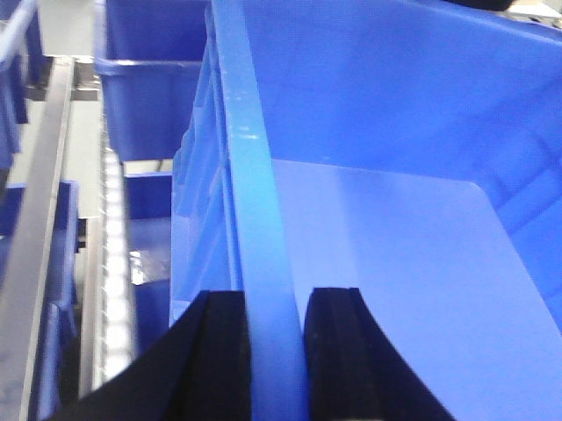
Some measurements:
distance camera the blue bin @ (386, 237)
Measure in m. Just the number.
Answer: 0.365
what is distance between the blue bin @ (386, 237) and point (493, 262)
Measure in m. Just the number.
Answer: 0.106
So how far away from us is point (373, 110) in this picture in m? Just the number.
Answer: 0.344
